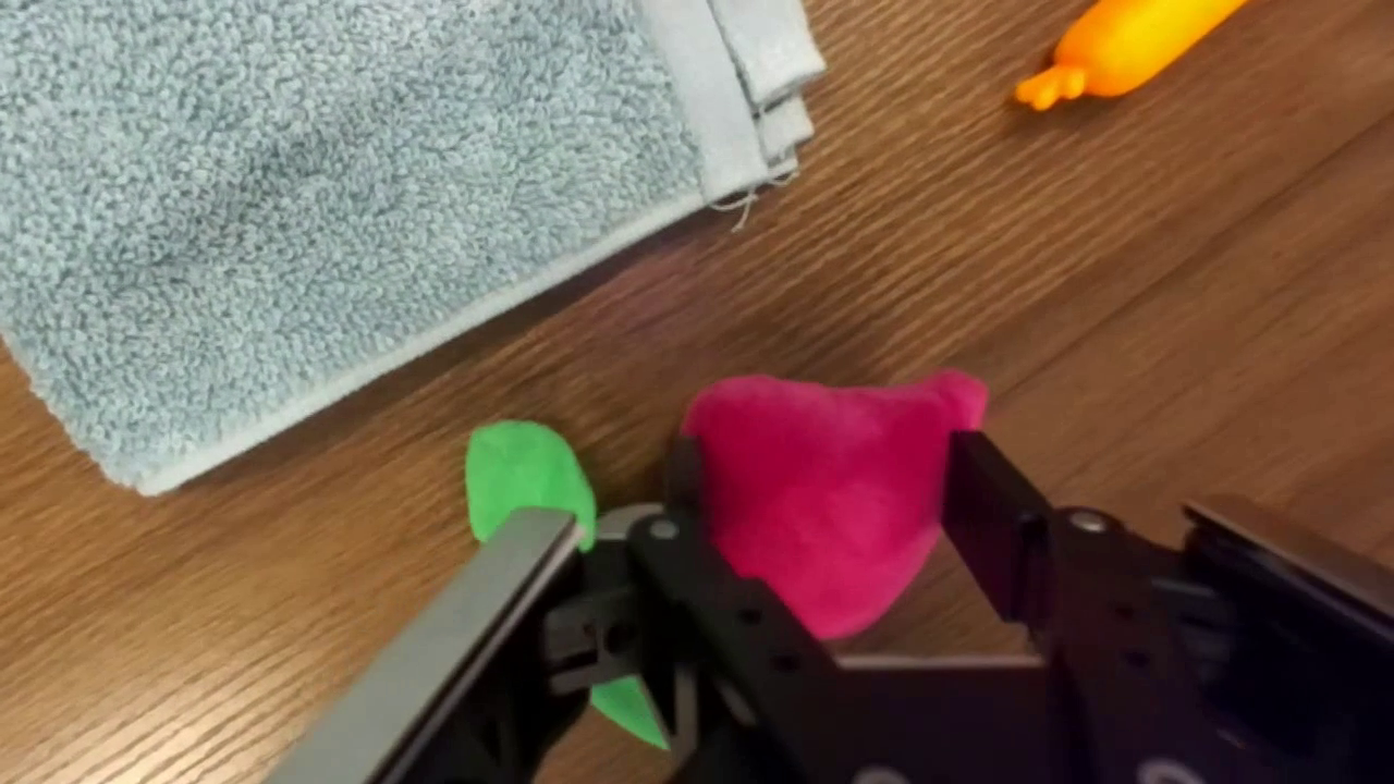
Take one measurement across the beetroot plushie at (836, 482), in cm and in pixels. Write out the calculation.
Real size ≈ 5.0 cm
Edge pixels: (834, 388), (841, 637)
Apparent size = √((841 − 834)² + (637 − 388)²) = 249 px
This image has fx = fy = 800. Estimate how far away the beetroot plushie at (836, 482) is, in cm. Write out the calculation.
Depth = focal length × real size / apparent size = 800 × 5.0 / 249 = 16.1 cm
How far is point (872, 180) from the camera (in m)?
0.186
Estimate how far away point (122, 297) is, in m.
0.154
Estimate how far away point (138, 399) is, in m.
0.158
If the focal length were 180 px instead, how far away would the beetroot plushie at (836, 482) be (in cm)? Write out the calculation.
Depth = focal length × real size / apparent size = 180 × 5.0 / 249 = 3.6 cm
